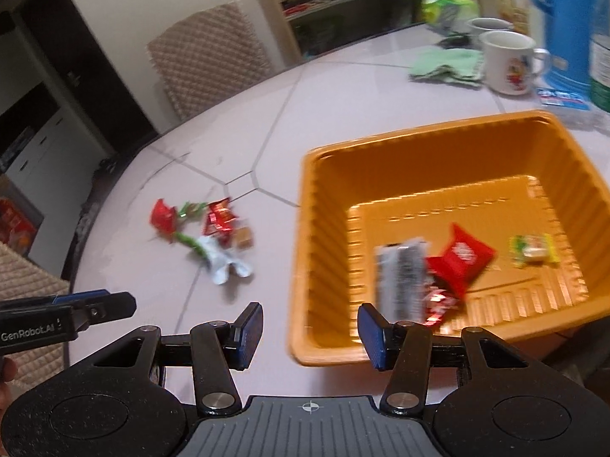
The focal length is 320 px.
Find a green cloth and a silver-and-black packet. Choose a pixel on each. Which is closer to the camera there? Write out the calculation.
Green cloth: at (448, 64), depth ≈ 41.2 cm
Silver-and-black packet: at (401, 280), depth ≈ 23.7 cm
Comparison: 23.7 < 41.2
Answer: silver-and-black packet
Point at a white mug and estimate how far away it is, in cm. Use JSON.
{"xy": [509, 64], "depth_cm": 32.7}
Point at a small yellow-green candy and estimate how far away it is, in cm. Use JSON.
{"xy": [532, 251], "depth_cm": 22.3}
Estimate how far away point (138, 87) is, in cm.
123.8
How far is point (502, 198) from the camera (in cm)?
27.8
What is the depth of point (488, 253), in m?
0.239
